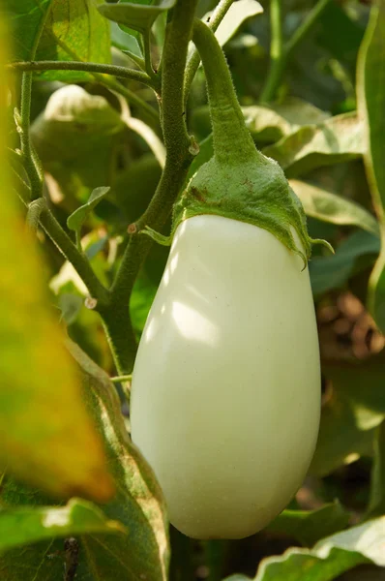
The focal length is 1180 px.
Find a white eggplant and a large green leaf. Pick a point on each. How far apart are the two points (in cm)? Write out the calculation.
White eggplant: pixel (229, 378), depth ≈ 45.9 cm
Large green leaf: pixel (319, 145), depth ≈ 61.1 cm
Gap across the image ≈ 12.0 cm
Depth gap = 61.1 - 45.9 = 15.2 cm
Distance = √(gap across the image² + depth gap²) = √(12.0² + 15.2²) = 19.4 cm
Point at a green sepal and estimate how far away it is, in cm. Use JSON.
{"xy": [239, 167], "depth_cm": 48.5}
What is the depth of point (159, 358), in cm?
47.4
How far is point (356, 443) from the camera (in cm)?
71.3
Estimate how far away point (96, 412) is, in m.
0.469
